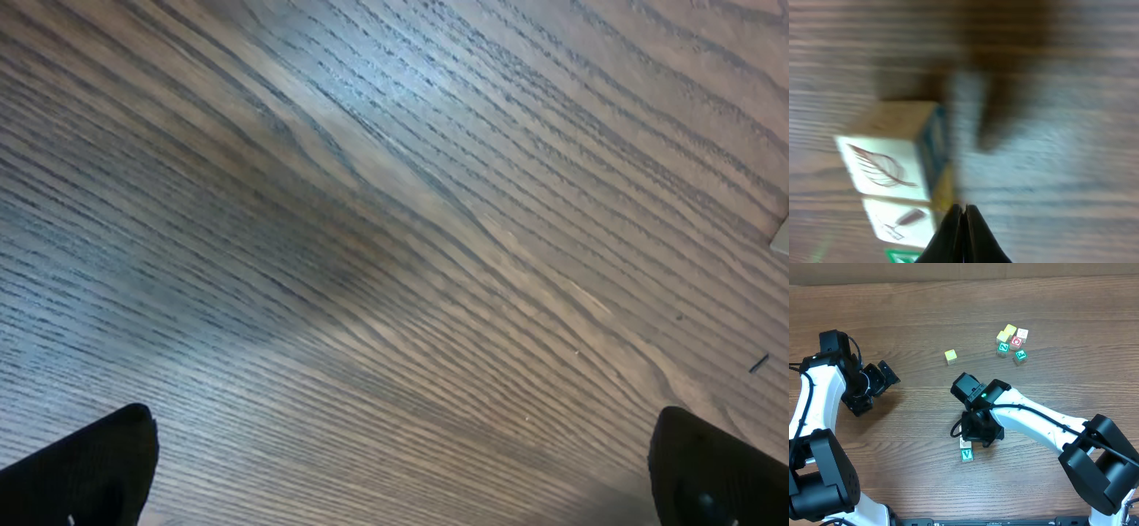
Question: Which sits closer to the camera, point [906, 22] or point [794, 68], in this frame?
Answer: Point [906, 22].

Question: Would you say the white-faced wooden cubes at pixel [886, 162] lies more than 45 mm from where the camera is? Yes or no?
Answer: Yes.

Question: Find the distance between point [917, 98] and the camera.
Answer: 103 mm.

